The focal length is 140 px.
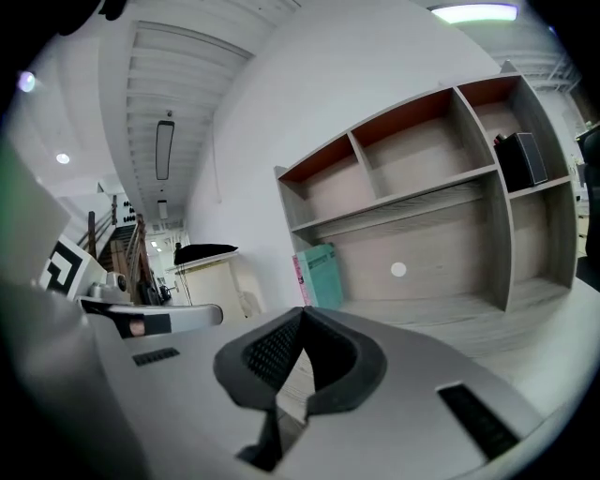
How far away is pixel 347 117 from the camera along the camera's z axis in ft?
1.390

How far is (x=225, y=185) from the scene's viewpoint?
1.153 meters

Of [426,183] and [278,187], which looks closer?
[426,183]

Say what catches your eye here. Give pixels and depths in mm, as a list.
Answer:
- books (319, 275): 477 mm

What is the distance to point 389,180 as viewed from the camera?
0.390 meters

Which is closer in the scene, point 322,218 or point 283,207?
point 322,218

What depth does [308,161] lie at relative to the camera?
444 millimetres

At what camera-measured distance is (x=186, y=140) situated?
1.476 meters

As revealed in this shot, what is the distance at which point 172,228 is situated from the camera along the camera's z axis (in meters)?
3.367

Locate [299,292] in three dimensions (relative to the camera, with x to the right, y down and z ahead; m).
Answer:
(-0.020, 0.297, 0.754)

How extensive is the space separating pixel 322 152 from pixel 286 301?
0.816 meters

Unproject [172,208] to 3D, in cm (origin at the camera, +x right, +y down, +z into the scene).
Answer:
(-348.8, -81.7, 294.5)

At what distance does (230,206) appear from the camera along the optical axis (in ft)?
3.741

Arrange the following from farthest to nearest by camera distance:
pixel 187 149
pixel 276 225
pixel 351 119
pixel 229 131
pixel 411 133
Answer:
1. pixel 187 149
2. pixel 229 131
3. pixel 276 225
4. pixel 351 119
5. pixel 411 133

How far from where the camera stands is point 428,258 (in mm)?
350

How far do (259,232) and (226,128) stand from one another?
1.099 metres

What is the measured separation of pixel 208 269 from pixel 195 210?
2227 mm

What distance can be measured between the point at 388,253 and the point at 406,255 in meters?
0.058
